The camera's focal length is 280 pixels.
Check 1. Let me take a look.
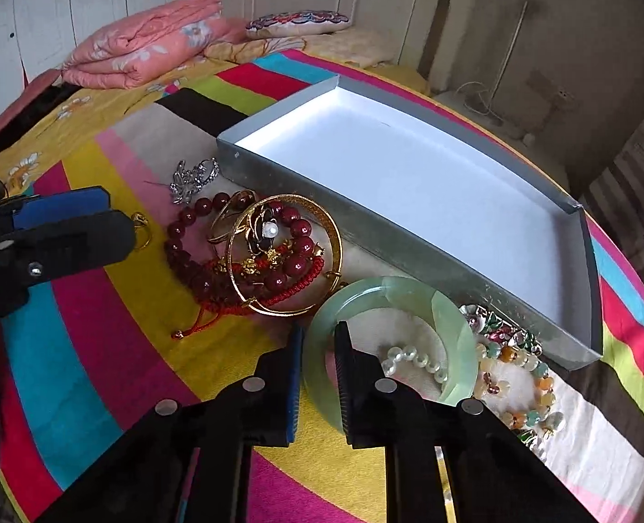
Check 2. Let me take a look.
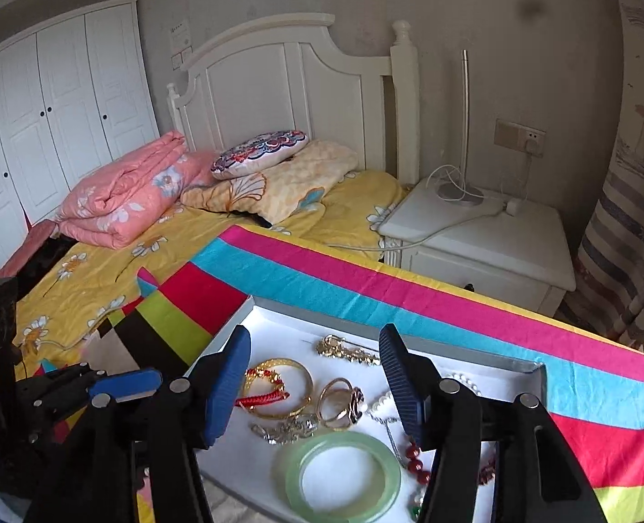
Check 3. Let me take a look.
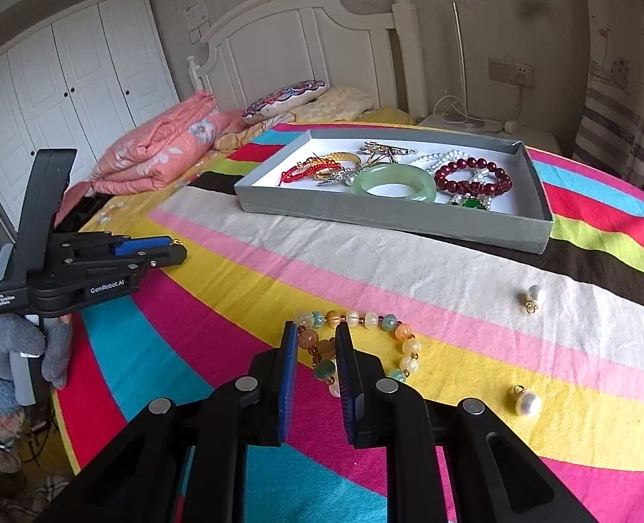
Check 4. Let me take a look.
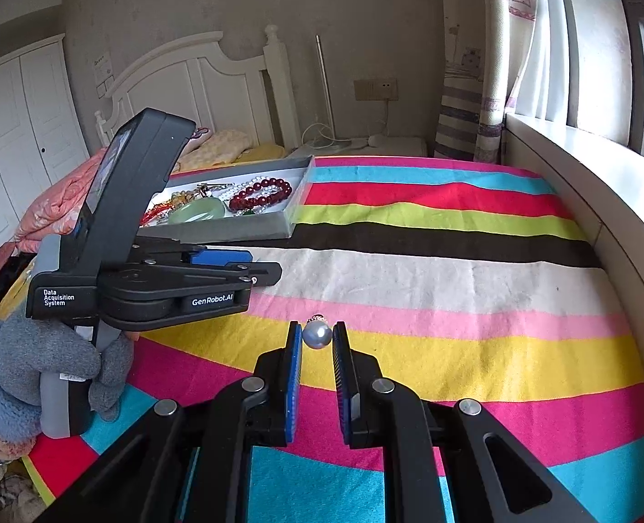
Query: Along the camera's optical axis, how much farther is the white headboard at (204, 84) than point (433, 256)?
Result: 85.1 centimetres
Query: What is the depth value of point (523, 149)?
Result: 40.1 centimetres
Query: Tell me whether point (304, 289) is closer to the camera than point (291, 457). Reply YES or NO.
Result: NO
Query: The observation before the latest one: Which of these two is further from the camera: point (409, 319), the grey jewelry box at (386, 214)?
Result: The grey jewelry box at (386, 214)
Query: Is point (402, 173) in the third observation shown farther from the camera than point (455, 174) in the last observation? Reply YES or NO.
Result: NO
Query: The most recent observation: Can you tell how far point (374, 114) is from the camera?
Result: 102.8 centimetres
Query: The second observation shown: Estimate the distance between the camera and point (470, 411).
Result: 6.2 centimetres
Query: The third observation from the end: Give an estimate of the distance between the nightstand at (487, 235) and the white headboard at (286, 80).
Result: 95.1 centimetres
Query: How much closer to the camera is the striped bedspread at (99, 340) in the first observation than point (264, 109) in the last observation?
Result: 99.7 centimetres
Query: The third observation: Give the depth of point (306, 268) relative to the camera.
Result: 21.1 centimetres
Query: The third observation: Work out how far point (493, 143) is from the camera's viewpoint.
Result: 26.8 centimetres
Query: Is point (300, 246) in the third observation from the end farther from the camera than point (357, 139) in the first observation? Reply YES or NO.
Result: YES
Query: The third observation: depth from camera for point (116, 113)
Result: 149.5 centimetres
